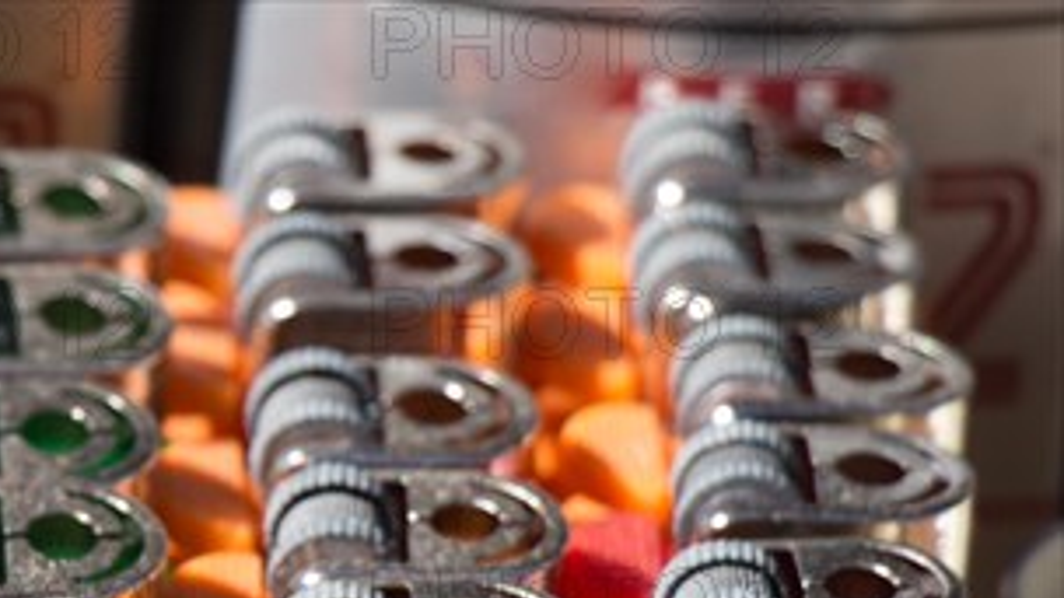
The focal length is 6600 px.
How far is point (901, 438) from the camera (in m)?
0.38
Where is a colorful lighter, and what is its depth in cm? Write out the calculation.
Location: (376, 166)
Endpoints: (225, 162), (523, 169)
Apparent span = √((523 − 225)² + (169 − 162)²) = 298 px
True span ≈ 1.9 cm
Depth = focal length × true span / apparent span = 6600 × 1.9 / 298 = 42.1 cm
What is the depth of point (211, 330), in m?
0.41
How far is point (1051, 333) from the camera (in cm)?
45.7
